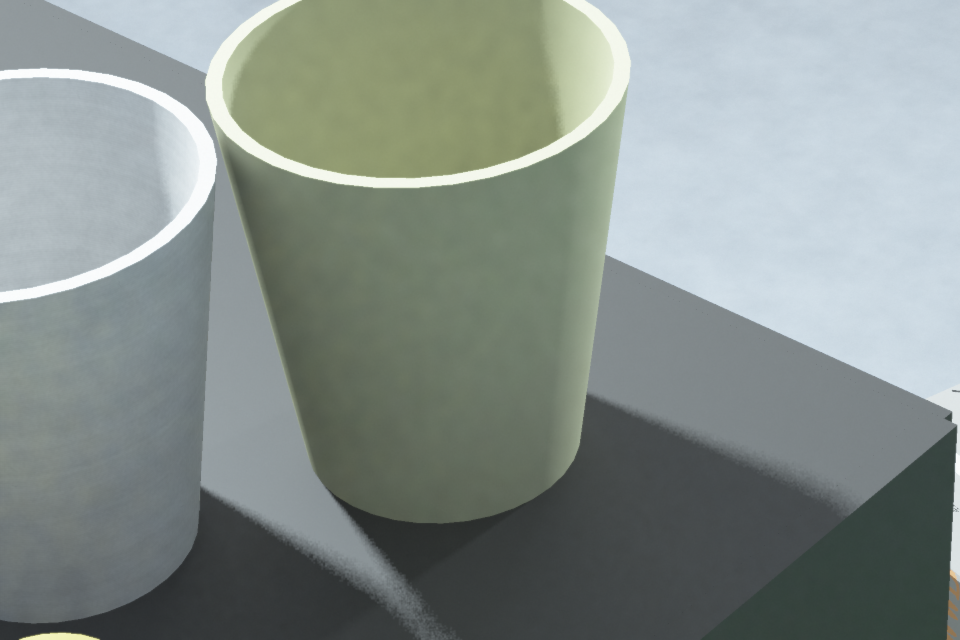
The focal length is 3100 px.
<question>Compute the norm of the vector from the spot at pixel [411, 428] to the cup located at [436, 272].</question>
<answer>40 millimetres</answer>
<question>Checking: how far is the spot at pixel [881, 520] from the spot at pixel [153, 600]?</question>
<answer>142 millimetres</answer>
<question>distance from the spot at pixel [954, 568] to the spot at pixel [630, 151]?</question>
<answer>1731 millimetres</answer>
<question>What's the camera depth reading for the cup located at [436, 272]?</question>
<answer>553 millimetres</answer>
